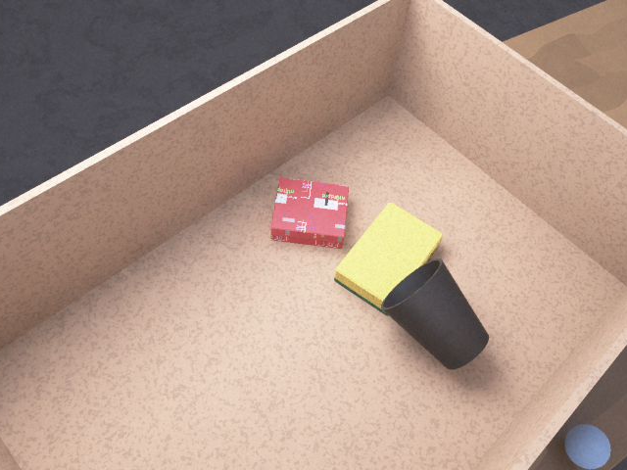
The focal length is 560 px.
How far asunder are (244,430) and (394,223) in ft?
0.877

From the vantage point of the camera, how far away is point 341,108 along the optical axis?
0.702 metres

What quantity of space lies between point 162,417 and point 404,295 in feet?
0.862

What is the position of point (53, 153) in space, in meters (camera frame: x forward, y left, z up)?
(1.570, 0.705, 0.222)

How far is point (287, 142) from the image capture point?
667 mm

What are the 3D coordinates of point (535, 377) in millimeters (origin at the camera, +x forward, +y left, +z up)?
(573, -229, -147)

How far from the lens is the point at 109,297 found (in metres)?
0.592

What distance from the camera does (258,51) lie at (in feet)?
6.016

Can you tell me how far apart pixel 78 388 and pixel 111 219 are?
162 mm

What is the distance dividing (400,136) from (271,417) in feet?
1.279

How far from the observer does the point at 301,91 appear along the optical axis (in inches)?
24.15

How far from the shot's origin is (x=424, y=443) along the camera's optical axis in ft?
1.750

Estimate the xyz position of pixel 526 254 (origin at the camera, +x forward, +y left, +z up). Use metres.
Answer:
(0.651, -0.250, -0.022)

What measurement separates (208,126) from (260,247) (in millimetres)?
153

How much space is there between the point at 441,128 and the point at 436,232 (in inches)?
6.72

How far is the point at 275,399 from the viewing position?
1.796 ft

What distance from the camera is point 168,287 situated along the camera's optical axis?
1.974ft

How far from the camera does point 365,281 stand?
0.589 metres
